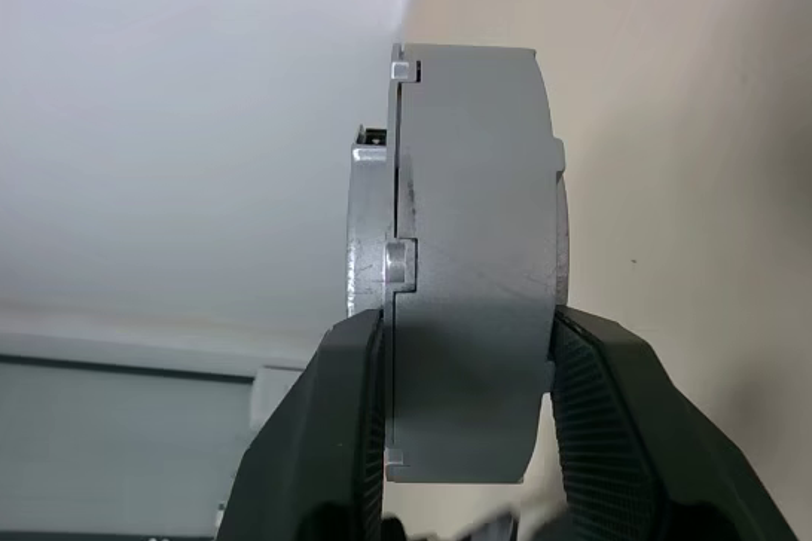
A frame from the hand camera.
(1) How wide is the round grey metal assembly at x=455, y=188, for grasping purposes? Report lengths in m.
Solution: About 0.036 m across.
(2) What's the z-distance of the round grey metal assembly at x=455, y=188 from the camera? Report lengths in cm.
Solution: 9.5 cm, roughly.
